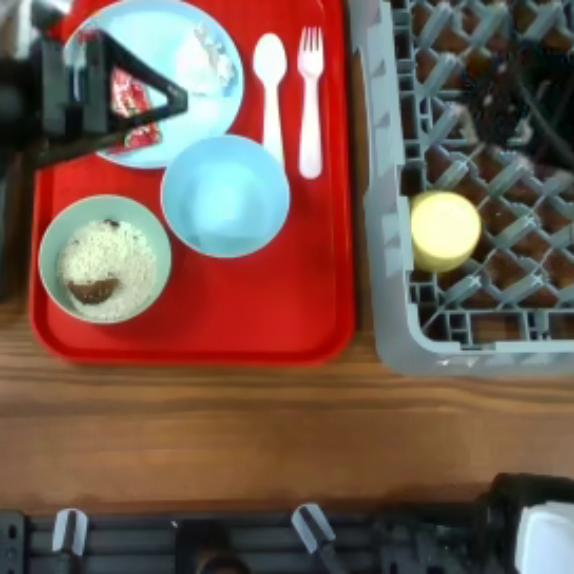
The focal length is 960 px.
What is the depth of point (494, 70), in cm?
62.0
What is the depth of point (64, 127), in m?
0.58
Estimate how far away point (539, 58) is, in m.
0.57
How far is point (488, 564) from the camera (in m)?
0.73
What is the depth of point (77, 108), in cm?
57.4
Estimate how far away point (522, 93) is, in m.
0.58
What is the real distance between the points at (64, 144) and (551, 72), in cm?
29.7
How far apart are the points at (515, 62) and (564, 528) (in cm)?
31.4
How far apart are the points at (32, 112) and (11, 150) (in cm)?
4.3
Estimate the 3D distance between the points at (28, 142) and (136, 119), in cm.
6.7
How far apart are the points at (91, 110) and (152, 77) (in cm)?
5.8
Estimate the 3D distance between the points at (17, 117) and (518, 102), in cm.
30.2
